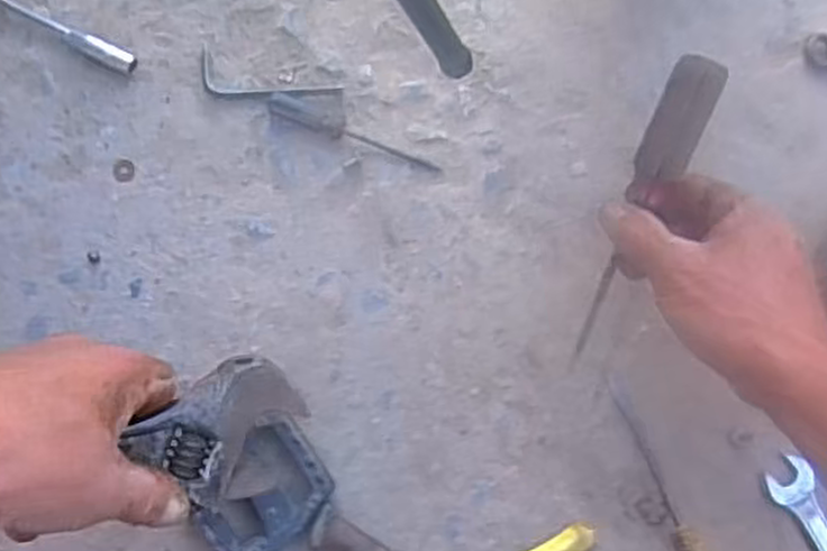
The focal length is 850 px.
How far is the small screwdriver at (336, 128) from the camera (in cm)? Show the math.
Edges: (265, 104), (441, 168)
Real span parallel to the image plane ≈ 12.7 cm
Span in pixels = sqrt((441 - 265)^2 + (168 - 104)^2) = 187 px
Depth = focal length * real span / span in pixels = 850 * 12.7 / 187 = 57.7 cm
